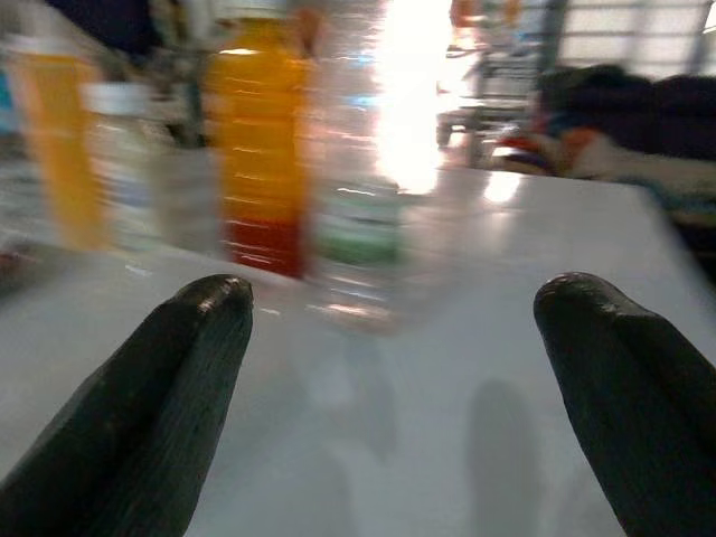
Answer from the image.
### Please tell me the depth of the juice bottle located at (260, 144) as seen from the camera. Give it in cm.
It's roughly 27.9cm from the lens.

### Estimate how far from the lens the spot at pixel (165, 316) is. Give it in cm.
Its depth is about 7.3cm.

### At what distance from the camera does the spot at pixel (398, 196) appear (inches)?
Around 9.4in.

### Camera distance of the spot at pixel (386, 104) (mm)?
Roughly 241mm.

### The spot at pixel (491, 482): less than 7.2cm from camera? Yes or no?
no

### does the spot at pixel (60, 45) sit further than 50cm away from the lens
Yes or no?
no

